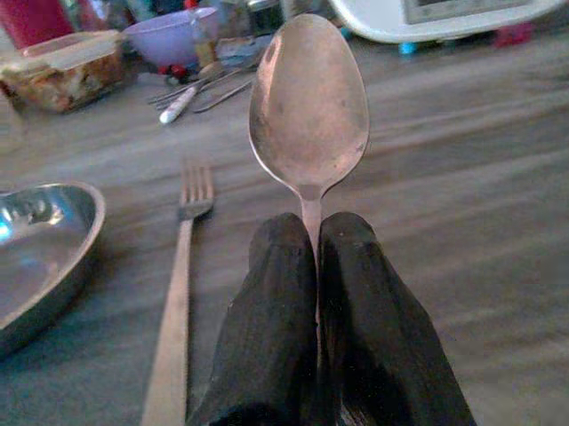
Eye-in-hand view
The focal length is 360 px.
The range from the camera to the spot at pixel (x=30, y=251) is 8.2 in.
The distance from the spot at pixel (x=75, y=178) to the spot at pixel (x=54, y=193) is 3.2 in.
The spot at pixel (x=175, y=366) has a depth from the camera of 5.3 in.
